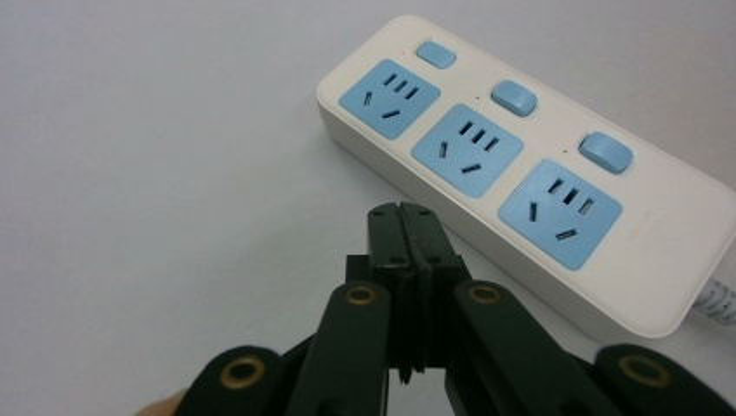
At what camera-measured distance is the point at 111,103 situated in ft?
0.727

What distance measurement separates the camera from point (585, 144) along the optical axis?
14.8cm

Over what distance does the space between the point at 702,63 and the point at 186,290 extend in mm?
286

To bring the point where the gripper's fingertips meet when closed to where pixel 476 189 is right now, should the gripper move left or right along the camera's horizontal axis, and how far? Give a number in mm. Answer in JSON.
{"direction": "right", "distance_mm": 33}

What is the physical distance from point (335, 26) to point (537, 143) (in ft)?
0.479

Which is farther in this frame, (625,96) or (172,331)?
(625,96)

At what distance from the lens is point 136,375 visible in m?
0.159

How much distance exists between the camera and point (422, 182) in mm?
153

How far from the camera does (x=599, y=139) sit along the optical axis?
14.8 cm

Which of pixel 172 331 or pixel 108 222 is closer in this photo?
pixel 172 331

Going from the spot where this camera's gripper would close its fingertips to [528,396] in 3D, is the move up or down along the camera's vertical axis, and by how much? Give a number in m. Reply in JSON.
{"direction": "down", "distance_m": 0.017}

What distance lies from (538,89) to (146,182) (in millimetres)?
197

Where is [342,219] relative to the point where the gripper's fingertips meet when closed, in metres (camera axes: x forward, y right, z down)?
(0.066, -0.022, -0.002)

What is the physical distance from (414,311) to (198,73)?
20.9 cm

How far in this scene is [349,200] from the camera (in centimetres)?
18.3

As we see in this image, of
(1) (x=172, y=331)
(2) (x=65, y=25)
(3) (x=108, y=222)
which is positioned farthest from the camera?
(2) (x=65, y=25)

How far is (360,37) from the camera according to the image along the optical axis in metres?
0.226

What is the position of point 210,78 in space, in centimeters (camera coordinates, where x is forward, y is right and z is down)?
(22.2, -9.3, -7.7)

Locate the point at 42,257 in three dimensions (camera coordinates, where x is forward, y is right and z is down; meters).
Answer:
(0.185, -0.161, 0.024)

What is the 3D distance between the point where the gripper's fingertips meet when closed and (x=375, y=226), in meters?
0.014

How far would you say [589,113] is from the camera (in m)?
0.156

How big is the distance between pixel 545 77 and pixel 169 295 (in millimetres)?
220

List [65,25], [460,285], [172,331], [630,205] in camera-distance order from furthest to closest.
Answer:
[65,25] → [172,331] → [630,205] → [460,285]

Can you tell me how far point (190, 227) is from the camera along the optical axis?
18.4cm

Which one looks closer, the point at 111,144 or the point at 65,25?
the point at 111,144

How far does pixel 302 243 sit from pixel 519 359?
132 mm

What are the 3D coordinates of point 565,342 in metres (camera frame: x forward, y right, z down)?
(0.150, 0.079, 0.054)
